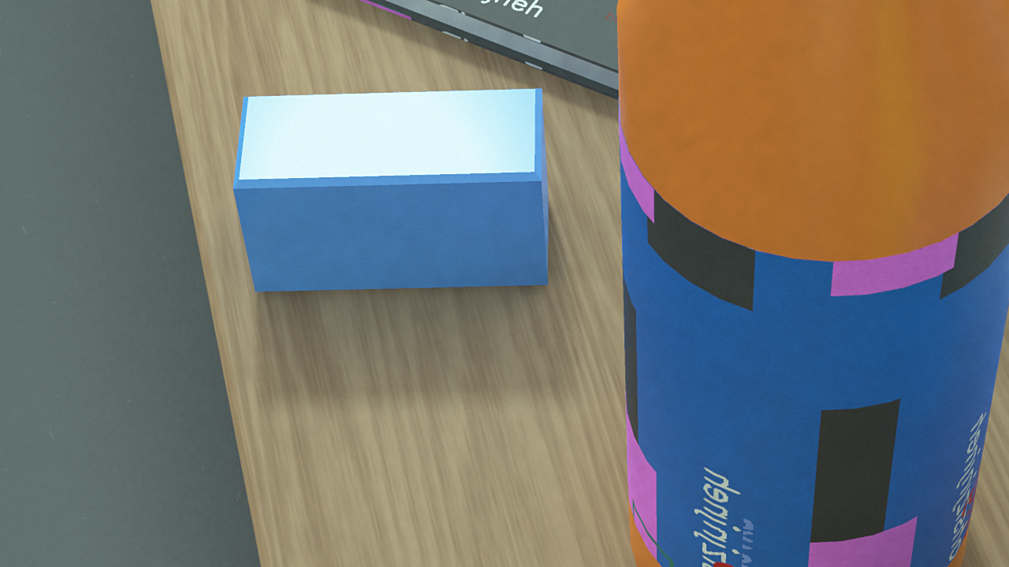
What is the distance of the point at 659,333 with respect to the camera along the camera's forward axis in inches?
15.31

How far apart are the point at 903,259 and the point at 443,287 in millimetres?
170

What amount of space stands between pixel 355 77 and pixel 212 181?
0.044 metres

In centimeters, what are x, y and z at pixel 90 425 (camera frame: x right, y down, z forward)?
(-23.0, 7.9, 131.4)

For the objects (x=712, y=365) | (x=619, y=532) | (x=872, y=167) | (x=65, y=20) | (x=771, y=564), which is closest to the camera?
(x=872, y=167)

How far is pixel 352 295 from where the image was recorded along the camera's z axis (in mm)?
508

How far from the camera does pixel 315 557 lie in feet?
1.531

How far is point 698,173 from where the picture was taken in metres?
0.349

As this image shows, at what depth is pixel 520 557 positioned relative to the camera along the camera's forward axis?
18.27 inches

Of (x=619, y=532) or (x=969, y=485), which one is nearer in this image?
(x=969, y=485)

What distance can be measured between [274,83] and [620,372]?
11.7cm

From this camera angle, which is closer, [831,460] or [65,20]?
[831,460]

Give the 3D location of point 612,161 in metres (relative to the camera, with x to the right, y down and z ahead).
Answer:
(0.024, -0.027, 0.529)

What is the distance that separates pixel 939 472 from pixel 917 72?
9.9cm

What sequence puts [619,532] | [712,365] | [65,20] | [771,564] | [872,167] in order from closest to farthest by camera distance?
[872,167]
[712,365]
[771,564]
[619,532]
[65,20]

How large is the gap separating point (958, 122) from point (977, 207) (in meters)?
0.021

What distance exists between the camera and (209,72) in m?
0.554

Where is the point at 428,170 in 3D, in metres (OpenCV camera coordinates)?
(-0.015, -0.023, 0.482)

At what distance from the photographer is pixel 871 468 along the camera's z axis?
1.295ft

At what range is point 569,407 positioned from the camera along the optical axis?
48.6 centimetres

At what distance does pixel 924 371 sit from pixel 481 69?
0.197 metres

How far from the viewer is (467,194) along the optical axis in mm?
483

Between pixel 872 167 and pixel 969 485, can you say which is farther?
pixel 969 485
